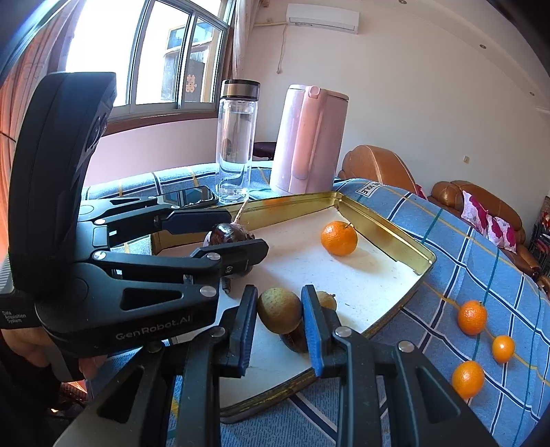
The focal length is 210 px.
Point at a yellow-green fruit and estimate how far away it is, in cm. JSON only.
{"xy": [279, 308], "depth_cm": 10.7}
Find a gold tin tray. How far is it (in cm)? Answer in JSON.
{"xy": [388, 238], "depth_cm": 27.0}
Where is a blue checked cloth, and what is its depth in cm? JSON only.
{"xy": [449, 278], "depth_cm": 23.2}
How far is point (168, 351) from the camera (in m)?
0.066
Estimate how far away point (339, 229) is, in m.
0.249
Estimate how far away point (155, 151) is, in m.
1.171
